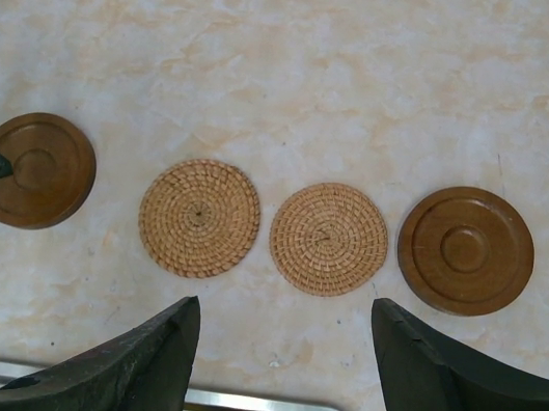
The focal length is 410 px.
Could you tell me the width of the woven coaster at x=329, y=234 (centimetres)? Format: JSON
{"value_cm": 9.8}
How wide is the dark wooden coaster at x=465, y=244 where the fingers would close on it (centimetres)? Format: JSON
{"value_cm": 11.1}
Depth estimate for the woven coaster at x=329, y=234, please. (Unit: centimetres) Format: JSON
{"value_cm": 34.6}
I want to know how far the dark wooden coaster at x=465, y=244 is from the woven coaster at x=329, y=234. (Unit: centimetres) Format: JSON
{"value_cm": 11.4}
